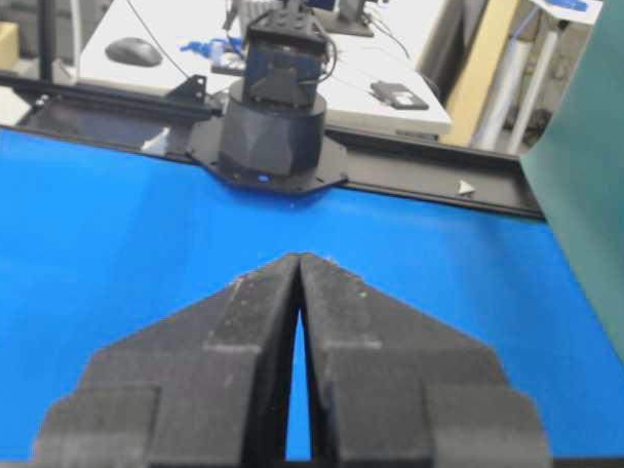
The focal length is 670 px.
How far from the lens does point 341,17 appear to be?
168.3 centimetres

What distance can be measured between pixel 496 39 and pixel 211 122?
1.891 meters

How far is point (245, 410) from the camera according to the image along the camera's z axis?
0.261 feet

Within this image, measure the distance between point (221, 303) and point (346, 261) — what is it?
581mm

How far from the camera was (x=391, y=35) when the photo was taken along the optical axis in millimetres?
1648

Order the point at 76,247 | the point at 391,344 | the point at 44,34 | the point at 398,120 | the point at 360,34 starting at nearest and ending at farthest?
the point at 391,344
the point at 76,247
the point at 44,34
the point at 398,120
the point at 360,34

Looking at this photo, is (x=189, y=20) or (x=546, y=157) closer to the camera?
(x=546, y=157)

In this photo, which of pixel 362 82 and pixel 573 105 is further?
pixel 362 82

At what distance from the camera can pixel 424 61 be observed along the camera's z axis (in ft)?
8.378

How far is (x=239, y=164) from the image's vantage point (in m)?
0.791

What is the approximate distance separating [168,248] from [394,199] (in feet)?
0.975

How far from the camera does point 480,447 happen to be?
7.7 centimetres

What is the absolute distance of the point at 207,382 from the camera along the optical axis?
0.080 metres

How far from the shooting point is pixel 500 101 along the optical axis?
2603mm

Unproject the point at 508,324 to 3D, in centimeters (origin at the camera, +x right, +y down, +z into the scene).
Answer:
(19.2, 8.9, 65.3)

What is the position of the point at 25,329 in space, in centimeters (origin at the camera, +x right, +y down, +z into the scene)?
(-22.3, 7.5, 51.4)

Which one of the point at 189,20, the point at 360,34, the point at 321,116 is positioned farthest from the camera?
the point at 360,34

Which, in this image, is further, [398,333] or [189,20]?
[189,20]

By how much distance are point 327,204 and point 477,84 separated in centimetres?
196.7

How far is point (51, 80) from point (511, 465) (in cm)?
93.9

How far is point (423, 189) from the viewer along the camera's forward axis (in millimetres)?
853

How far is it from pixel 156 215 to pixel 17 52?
254.0cm

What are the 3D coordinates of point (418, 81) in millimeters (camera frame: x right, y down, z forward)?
(218, -313, 1375)
